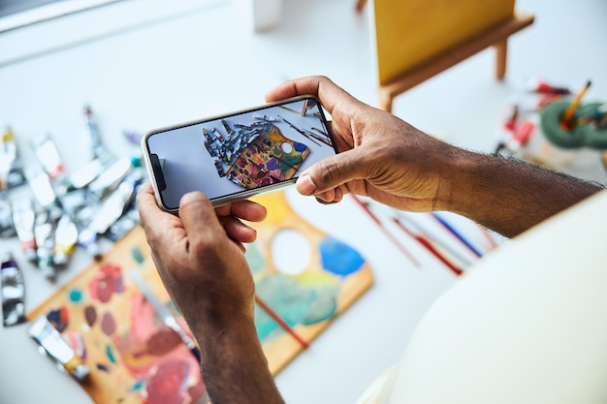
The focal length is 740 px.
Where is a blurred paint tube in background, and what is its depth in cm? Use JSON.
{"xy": [57, 348], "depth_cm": 70.4}
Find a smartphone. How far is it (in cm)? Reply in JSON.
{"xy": [237, 152], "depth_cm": 61.9}
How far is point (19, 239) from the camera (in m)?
0.76
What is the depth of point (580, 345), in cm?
39.6
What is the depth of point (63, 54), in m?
0.90
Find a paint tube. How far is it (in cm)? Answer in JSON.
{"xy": [45, 244], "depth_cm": 75.7}
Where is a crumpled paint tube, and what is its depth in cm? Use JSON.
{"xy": [109, 212], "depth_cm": 77.9}
